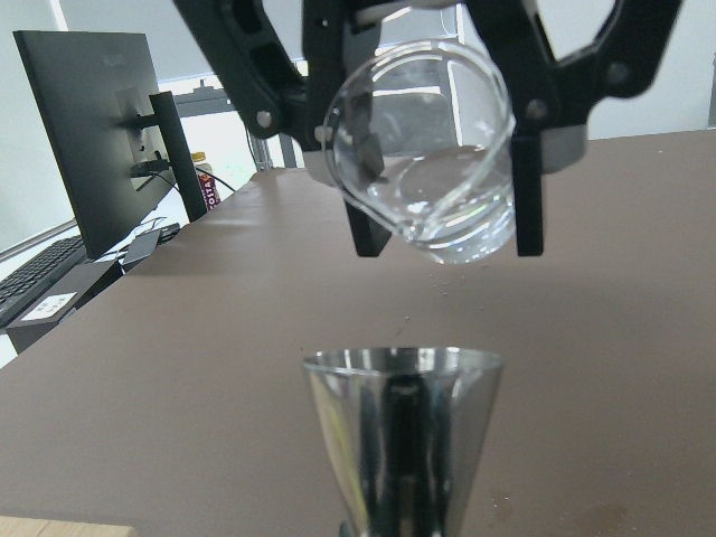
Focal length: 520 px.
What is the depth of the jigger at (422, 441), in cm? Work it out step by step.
Physical size: about 3.4 cm
Edge pixels: (324, 441), (482, 441)
Size in pixels = 482 - 324 = 158 px
Distance = focal length * physical size / size in pixels = 520 * 3.4 / 158 = 11.2 cm
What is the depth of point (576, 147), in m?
0.137
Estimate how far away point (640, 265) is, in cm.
58.0
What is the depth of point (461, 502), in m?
0.114
